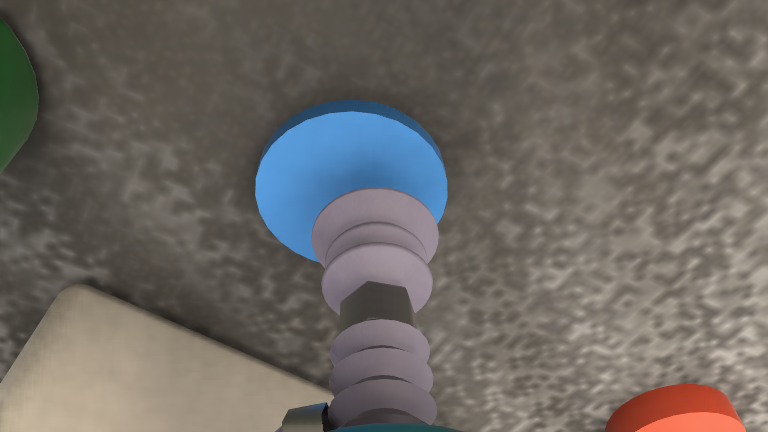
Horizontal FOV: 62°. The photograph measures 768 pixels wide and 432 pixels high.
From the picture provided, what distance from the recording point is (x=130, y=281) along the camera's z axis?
0.159 m

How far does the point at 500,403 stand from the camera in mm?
196

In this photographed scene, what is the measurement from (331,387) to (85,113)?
0.257ft

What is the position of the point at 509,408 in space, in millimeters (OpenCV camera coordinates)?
(39, 60, 198)

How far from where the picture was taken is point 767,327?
178mm

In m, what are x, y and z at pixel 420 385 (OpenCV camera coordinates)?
(0.005, 0.025, 0.095)

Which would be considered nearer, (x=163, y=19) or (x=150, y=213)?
(x=163, y=19)

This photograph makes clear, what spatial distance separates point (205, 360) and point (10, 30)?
8.8 cm

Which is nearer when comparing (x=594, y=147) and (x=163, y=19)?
(x=163, y=19)

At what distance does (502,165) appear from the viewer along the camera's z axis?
141mm

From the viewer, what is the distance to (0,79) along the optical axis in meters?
0.110

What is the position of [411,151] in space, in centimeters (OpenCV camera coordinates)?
(0.6, -1.3, 13.2)

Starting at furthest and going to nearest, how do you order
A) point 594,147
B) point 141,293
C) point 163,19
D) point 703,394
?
point 703,394 > point 141,293 > point 594,147 > point 163,19

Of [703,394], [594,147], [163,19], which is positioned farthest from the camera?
[703,394]

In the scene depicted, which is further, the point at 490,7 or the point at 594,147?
the point at 594,147

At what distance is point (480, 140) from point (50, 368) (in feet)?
0.343

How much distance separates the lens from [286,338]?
17.4cm

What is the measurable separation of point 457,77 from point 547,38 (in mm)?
19

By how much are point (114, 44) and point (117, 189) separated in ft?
0.114

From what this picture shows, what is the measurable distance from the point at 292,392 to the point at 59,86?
97 mm

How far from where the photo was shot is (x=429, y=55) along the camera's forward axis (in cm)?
12.5

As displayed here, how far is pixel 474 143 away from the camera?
0.452 ft

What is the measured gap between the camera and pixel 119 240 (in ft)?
0.496
